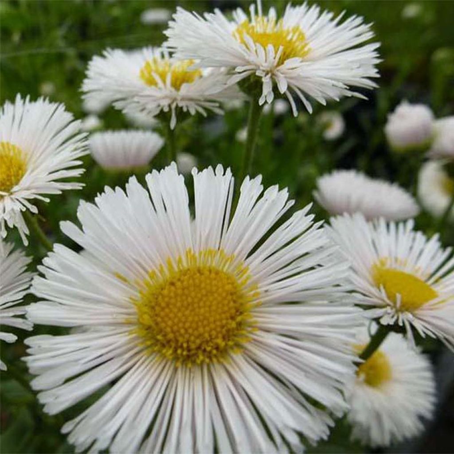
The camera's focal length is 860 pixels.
The green stem @ (250, 137) sits 146 millimetres from the camera.
The background white flower @ (280, 50) sits 132 millimetres from the camera.
Measured end to end, the background white flower @ (280, 50) is approximately 33 millimetres.
